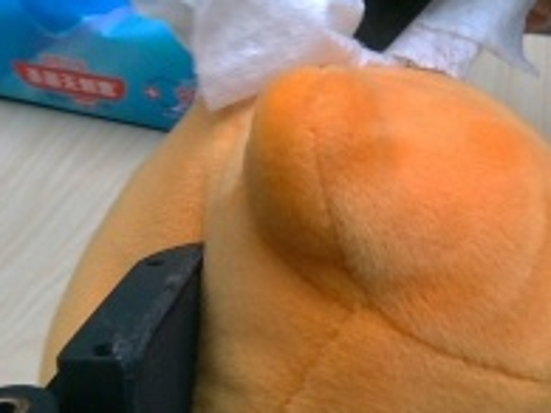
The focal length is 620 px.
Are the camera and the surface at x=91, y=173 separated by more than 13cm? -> Yes.
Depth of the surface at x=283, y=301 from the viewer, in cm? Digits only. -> 7.9
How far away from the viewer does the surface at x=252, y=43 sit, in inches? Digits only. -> 4.3
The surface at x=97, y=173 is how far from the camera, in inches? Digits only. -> 11.5
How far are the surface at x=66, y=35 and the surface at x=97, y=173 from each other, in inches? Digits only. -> 2.5
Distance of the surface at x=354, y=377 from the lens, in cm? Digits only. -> 7.4
